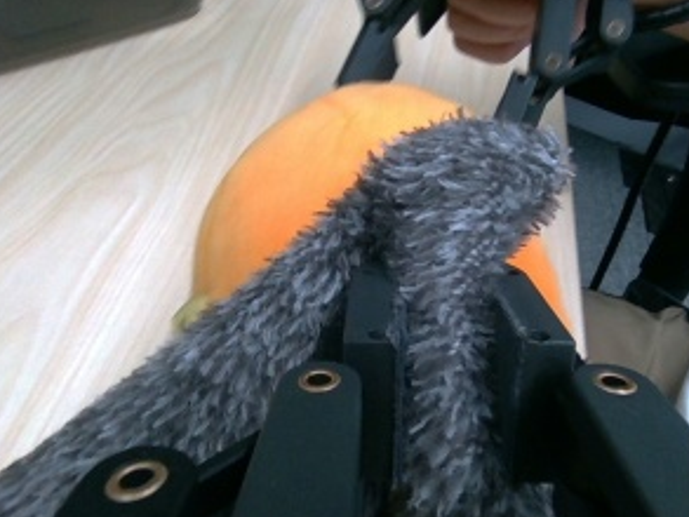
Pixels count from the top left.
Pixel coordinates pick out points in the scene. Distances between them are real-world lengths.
The point at (64, 45) and the point at (433, 309) are 330 mm apart.
The segment joining the point at (382, 365) and the point at (55, 374) has a length of 172 mm.
The z-distance from the camera to the point at (55, 374) is 201 mm.
